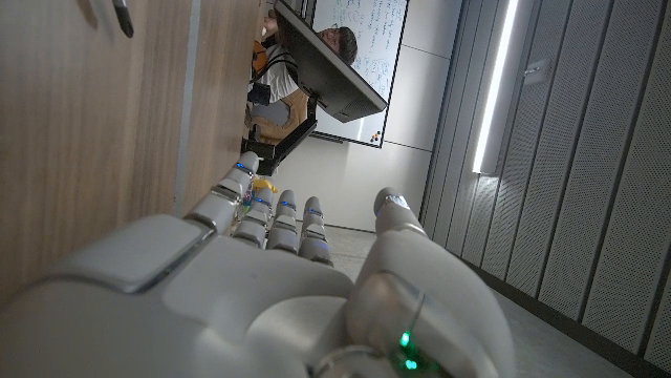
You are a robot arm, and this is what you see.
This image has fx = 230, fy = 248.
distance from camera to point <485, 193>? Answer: ~1.696m
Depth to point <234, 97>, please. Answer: ~0.405m
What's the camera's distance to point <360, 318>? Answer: ~0.051m
